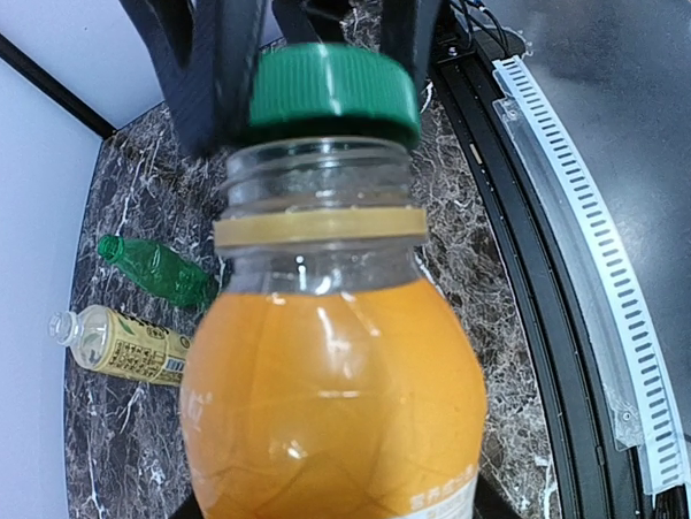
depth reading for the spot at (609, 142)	36.5 cm.
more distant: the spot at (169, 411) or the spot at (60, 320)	The spot at (169, 411).
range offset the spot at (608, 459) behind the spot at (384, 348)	21.2 cm.
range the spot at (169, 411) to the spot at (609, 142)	62.5 cm.
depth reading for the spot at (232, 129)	5.5 cm.
